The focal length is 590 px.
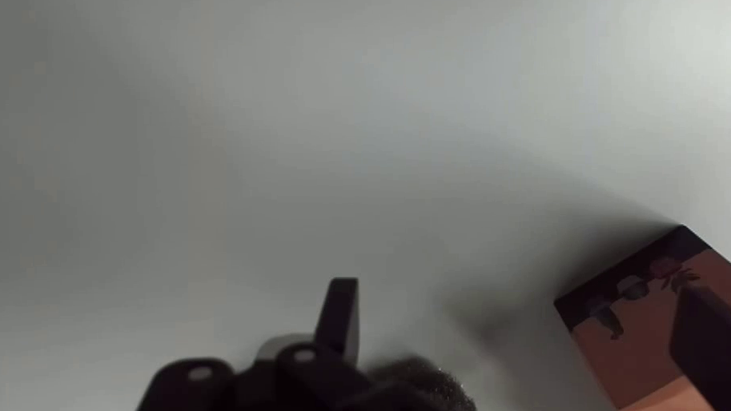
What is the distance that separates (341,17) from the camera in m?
0.367

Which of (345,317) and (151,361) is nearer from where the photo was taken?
(345,317)

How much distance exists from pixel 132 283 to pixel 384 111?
8.63 inches

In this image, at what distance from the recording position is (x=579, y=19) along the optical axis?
0.372m

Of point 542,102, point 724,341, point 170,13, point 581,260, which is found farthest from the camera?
point 581,260

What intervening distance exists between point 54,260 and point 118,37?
16.4cm

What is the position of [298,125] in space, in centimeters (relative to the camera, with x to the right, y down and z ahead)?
(-4.3, -5.2, 39.3)

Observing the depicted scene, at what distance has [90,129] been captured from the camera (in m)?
0.389

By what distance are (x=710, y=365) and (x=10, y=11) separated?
39.3 cm

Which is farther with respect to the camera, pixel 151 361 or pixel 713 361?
pixel 151 361

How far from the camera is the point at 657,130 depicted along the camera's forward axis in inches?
15.91

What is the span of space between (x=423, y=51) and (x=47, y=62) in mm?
227

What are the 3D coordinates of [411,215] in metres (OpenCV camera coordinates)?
(0.033, 0.007, 0.422)

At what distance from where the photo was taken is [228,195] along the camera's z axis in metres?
0.410

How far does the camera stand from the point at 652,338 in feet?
1.213

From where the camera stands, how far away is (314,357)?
0.114 metres

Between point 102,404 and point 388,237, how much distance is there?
26.6cm

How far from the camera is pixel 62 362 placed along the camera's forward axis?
0.458 meters

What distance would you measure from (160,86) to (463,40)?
0.191m

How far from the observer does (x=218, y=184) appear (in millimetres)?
406

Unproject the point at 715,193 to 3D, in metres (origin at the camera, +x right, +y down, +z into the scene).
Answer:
(0.264, -0.009, 0.426)

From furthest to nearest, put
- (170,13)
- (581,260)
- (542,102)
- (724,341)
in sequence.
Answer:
(581,260)
(542,102)
(170,13)
(724,341)
